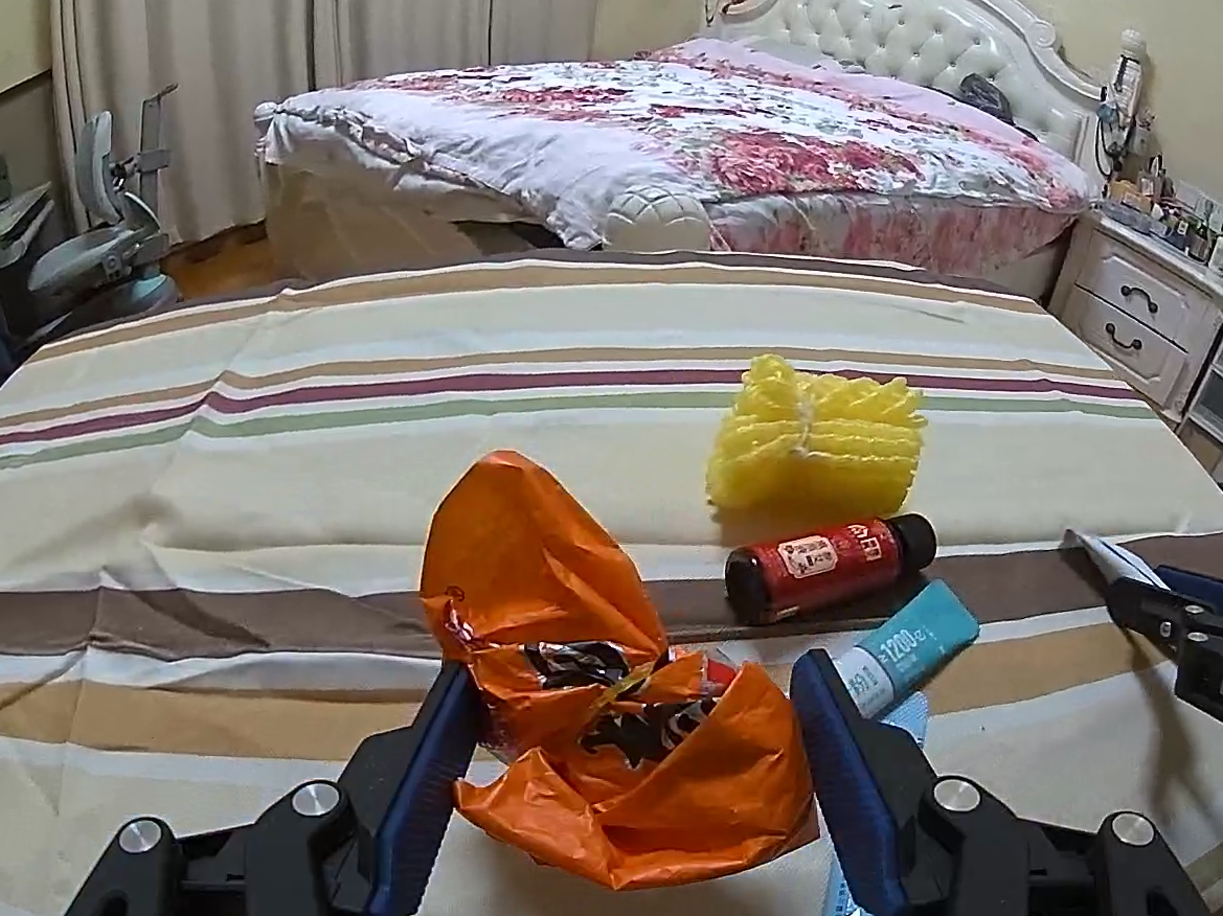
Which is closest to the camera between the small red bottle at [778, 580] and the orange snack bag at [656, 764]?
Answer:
orange snack bag
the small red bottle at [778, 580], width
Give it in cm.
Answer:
2.2
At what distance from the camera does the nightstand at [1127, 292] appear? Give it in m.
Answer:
1.328
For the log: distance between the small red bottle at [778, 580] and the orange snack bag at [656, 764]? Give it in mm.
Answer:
87
